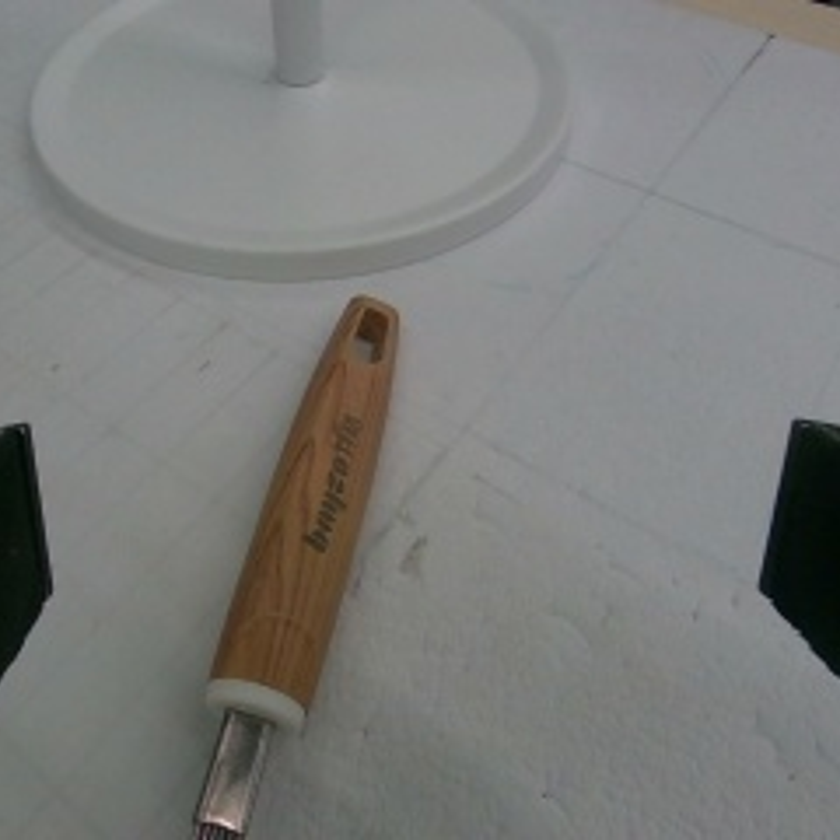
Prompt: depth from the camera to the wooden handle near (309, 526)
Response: 16.5 centimeters

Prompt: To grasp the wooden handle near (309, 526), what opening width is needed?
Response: 2.2 centimeters

